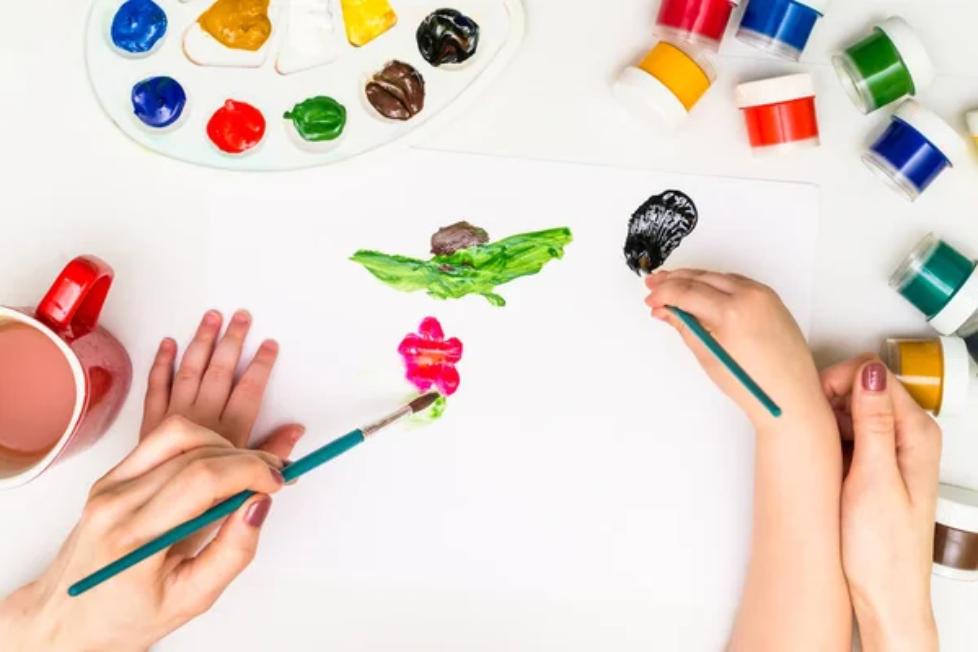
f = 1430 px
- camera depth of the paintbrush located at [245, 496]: 542 millimetres
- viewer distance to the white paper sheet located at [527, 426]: 621 millimetres
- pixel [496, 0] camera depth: 625 millimetres
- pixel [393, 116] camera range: 623 millimetres
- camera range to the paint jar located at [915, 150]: 614 millimetres
